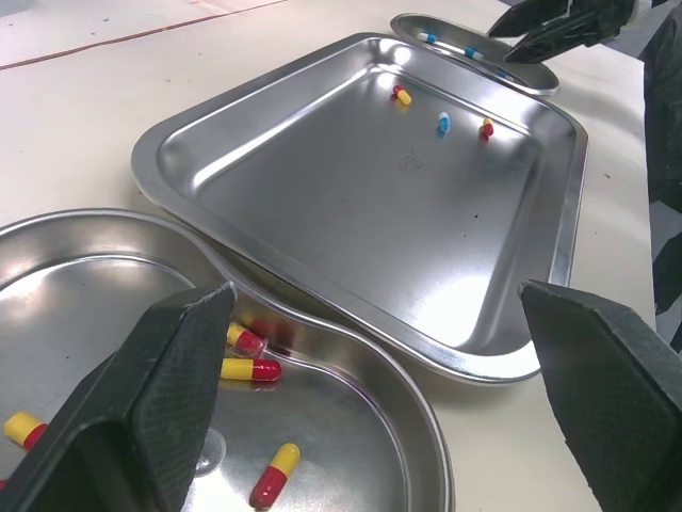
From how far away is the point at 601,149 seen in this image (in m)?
0.366

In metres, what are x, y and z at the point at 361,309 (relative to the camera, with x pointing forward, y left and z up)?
(0.156, -0.007, -0.019)

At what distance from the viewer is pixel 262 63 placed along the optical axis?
1.047ft

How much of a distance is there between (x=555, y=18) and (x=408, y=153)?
9.29 inches

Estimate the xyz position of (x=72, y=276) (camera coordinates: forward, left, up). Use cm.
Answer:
(15.5, 10.1, -0.7)

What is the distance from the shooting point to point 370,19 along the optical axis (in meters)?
0.454

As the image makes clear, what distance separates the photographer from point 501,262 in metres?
0.226

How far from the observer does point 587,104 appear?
17.24 inches

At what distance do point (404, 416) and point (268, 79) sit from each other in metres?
0.216

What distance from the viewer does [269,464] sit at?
132mm

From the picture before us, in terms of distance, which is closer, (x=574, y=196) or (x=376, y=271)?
(x=376, y=271)

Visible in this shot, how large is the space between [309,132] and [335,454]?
198mm

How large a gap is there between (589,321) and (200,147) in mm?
197

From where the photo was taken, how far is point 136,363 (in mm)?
62

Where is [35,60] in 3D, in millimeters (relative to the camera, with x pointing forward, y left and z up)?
(252, 188, 120)

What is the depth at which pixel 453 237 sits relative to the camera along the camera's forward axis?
0.767 ft

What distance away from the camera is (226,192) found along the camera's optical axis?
0.213m

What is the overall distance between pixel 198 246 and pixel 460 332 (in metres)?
0.117

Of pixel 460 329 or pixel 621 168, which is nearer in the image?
pixel 460 329

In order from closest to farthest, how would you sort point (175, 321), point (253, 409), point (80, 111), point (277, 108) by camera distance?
point (175, 321)
point (253, 409)
point (80, 111)
point (277, 108)

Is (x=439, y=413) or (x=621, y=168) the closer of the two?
(x=439, y=413)

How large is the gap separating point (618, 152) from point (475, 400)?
1.065ft

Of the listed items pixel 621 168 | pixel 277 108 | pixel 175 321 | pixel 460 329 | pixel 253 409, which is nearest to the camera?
pixel 175 321
